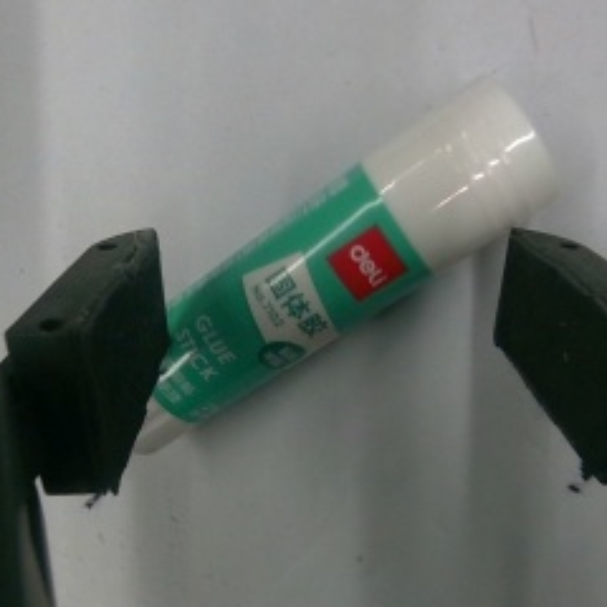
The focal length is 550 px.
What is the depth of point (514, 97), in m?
0.106
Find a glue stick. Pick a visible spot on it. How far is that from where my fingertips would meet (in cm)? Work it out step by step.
Where the fingertips would meet: pixel (328, 280), depth: about 10.8 cm
Glue stick: pixel (342, 287), depth: about 9.5 cm
Forward = object depth - fingertip depth = 9.5 - 10.8 = -1.3 cm
Right of the fingertips: about 0.2 cm
Down from the fingertips: about 0.2 cm
Total distance = sqrt(forward^2 + right^2 + down^2) = sqrt((-1.3)^2 + 0.2^2 + 0.2^2) = 1.3 cm
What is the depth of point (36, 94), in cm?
13.7
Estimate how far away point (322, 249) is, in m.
0.094
